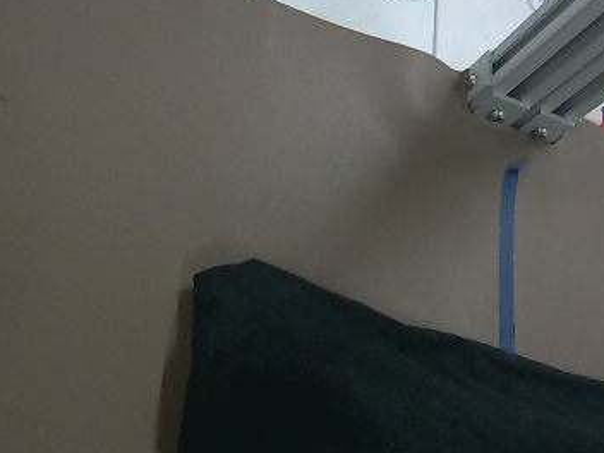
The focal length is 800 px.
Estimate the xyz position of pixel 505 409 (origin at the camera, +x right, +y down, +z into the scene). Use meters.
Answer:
(0.107, 0.096, 0.416)

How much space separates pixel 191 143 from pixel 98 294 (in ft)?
0.309

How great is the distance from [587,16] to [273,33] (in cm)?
16.6

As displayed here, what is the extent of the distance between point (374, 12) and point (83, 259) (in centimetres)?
37.8

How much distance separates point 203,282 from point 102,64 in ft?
0.400

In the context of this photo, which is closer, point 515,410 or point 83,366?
point 83,366

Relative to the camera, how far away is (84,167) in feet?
1.229

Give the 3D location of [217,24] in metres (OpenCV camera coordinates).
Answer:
(-0.046, -0.109, 0.440)

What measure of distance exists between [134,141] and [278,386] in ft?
0.451

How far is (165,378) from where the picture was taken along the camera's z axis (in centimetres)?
35.1

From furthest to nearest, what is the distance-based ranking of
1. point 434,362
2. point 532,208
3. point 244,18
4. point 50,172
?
1. point 532,208
2. point 244,18
3. point 434,362
4. point 50,172

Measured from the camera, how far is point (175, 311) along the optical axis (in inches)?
14.39

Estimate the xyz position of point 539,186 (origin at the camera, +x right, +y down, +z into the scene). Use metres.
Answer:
(0.146, -0.025, 0.492)

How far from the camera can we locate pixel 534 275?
463 millimetres

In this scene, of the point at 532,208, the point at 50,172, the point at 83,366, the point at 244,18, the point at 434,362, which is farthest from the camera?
the point at 532,208

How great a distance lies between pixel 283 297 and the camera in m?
0.382

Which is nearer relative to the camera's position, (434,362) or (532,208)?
(434,362)

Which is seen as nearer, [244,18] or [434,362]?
[434,362]

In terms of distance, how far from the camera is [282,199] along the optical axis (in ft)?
1.355

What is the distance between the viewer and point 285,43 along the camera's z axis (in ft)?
1.490

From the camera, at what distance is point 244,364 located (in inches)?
14.20

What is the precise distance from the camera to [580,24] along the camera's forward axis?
1.378 ft

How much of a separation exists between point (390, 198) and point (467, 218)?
50 mm
